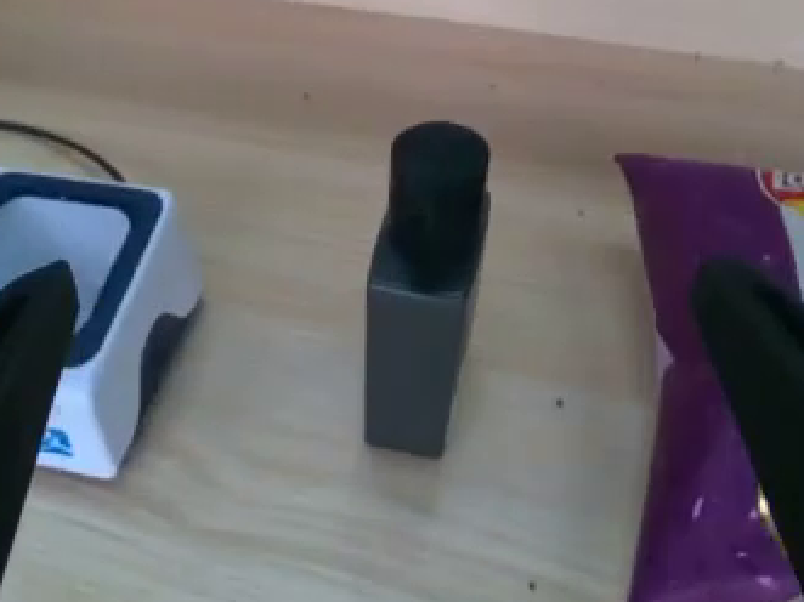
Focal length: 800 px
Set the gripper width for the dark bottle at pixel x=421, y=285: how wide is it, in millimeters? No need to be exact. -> 35
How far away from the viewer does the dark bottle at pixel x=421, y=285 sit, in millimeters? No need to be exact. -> 256
